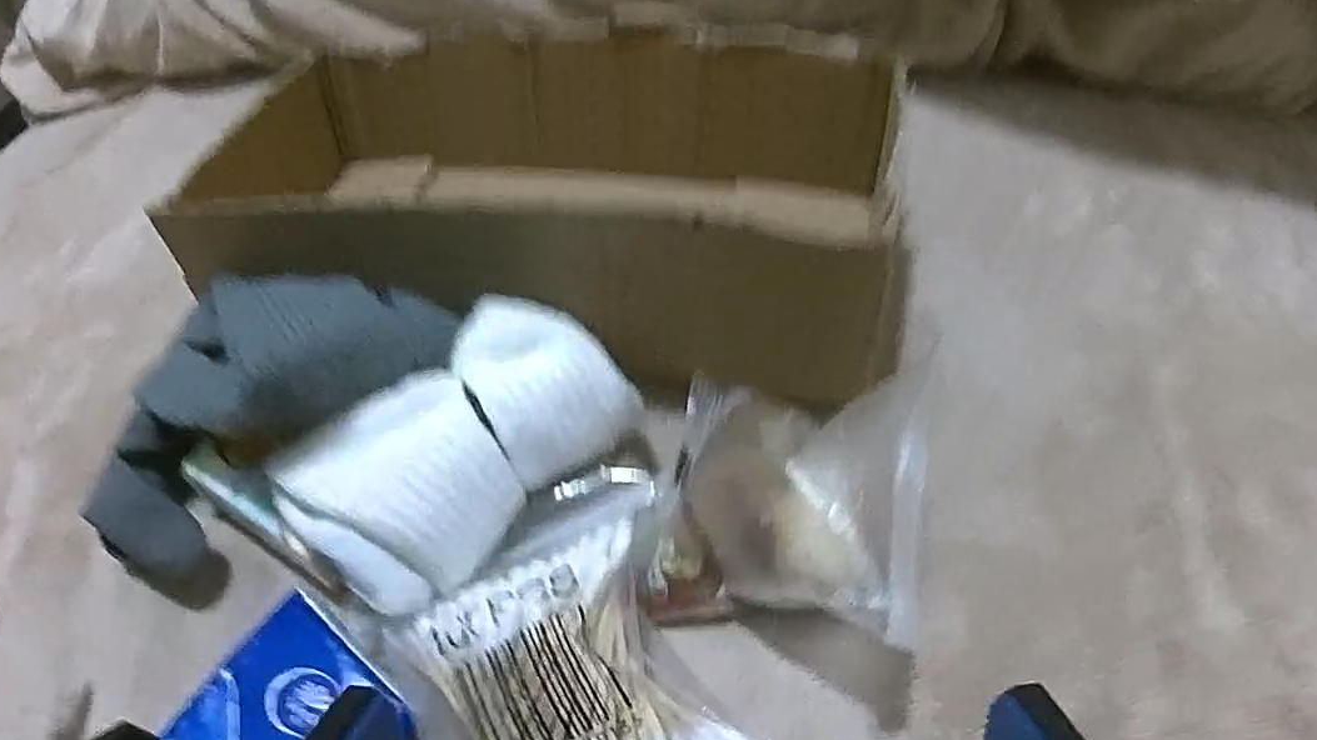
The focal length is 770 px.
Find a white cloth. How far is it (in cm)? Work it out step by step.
Location: (554, 396)
Endpoints: (482, 413), (597, 342)
Span in the image = sqrt((597 - 482)**2 + (413 - 342)**2) = 135 px
Actual span ~ 3.4 cm
Depth = focal length * actual span / span in the image = 770 * 3.4 / 135 = 19.4 cm
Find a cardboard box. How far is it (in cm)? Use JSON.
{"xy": [693, 183], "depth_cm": 30.1}
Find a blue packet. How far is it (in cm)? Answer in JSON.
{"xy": [263, 701], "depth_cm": 17.1}
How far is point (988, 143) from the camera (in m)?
0.325
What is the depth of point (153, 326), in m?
0.279
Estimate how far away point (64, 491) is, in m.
0.230
